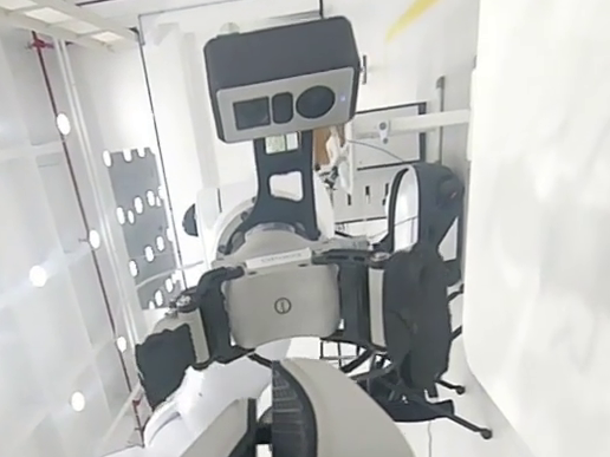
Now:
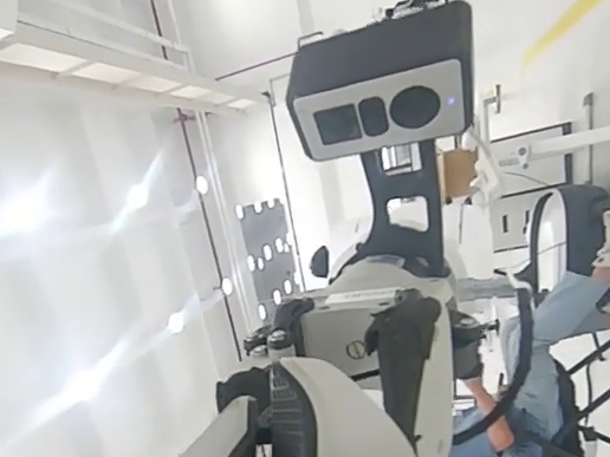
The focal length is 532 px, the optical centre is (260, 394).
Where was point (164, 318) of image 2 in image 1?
[24, 270]
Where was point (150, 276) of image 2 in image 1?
[6, 224]
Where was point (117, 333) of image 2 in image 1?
out of view
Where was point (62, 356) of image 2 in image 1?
out of view
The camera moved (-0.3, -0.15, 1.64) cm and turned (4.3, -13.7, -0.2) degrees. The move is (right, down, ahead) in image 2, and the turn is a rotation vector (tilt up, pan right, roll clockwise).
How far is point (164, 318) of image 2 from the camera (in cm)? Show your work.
Match in image 1: (24, 270)
Lens distortion: small
Corrected for the turn = (24, 270) rotated by (-4.3, 13.7, 0.2) degrees = (167, 318)
Disparity in x = 167 − 164 = 3 px, too small to triangulate
Depth ≈ 649.0 cm
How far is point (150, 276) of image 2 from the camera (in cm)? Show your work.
Match in image 1: (6, 224)
Lens distortion: small
Corrected for the turn = (6, 224) rotated by (-4.3, 13.7, 0.2) degrees = (152, 278)
Disparity in x = 152 − 150 = 2 px, too small to triangulate
Depth ≈ 632.3 cm
